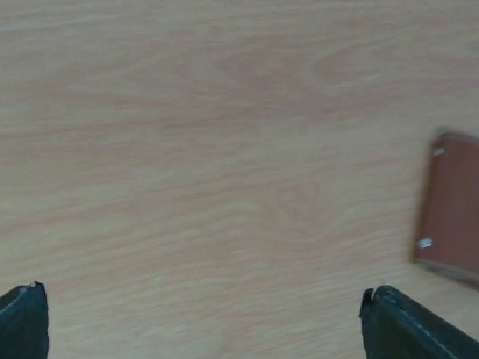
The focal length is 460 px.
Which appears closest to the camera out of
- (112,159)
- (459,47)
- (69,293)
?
(69,293)

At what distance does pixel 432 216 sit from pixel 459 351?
0.986ft

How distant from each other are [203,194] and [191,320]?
84 mm

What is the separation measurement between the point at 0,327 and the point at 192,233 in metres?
0.244

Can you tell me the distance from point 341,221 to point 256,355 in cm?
11.1

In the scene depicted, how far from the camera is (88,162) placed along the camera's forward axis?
1.021ft

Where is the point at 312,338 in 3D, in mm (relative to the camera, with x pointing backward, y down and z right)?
(-322, 108, 49)

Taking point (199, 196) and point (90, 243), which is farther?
point (199, 196)

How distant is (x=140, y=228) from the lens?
0.309m

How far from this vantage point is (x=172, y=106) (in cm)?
33.4

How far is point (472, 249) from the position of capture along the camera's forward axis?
34.7 centimetres

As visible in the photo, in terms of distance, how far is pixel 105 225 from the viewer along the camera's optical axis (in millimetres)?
304

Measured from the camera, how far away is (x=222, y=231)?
322mm

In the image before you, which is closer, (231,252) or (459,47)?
(231,252)

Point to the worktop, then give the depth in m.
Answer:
[181,49], 0.346 m

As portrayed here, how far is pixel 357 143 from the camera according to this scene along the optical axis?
360 millimetres

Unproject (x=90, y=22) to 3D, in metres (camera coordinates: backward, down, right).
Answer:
(-0.334, -0.120, -0.114)

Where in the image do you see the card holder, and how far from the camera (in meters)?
(475,212), 0.354 meters

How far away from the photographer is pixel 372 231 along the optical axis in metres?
0.347
